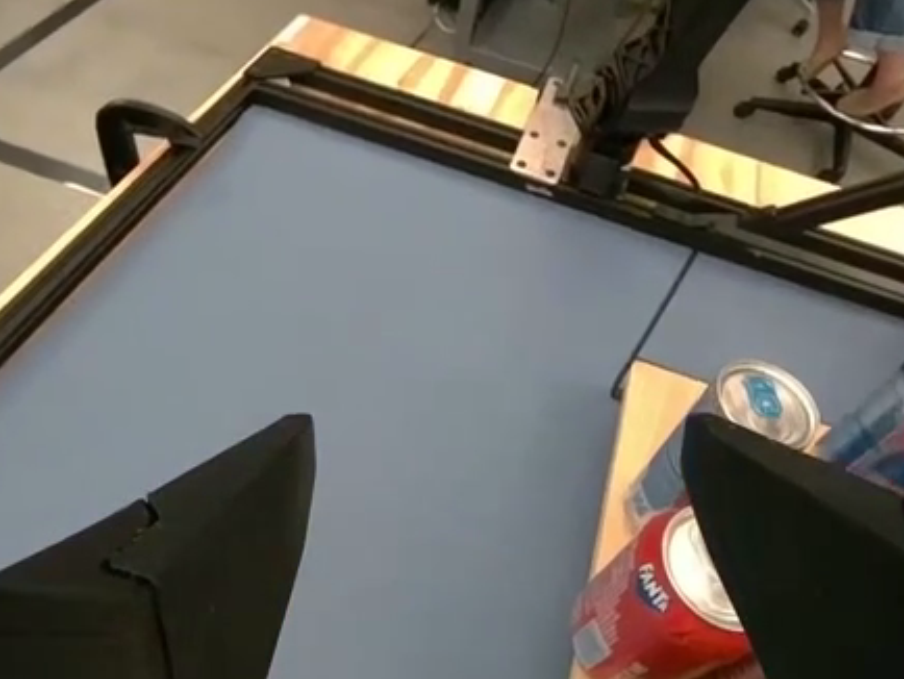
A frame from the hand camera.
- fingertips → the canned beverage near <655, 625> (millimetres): 228
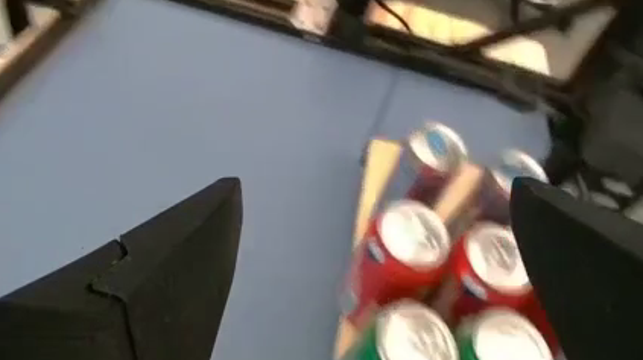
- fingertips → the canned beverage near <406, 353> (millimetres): 243
